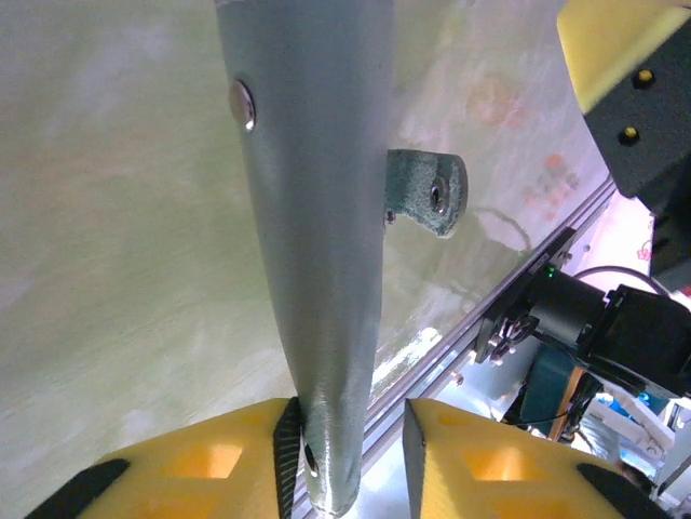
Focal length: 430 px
- does the camera sit more than 3.4 cm from the slate grey-teal folding card holder @ (313, 216)
Answer yes or no.
- yes
- Estimate how far from the lens point (510, 273) is. Roughly is fine. Use a full sentence.
- The distance between the camera and point (510, 273) comes out to 37 cm.
- how far away is point (199, 346) from the camera in this shot
Roughly is fine. Tell me briefly.
- From the lens, point (199, 346) is about 12 cm away.
- What is the distance between the camera and point (289, 444)? Roughly is fine. Use a full sentence.
- From where the picture was taken, point (289, 444) is about 8 cm away.
- Given 30 cm, is point (220, 270) nearer the camera than that? Answer yes or no.
- yes
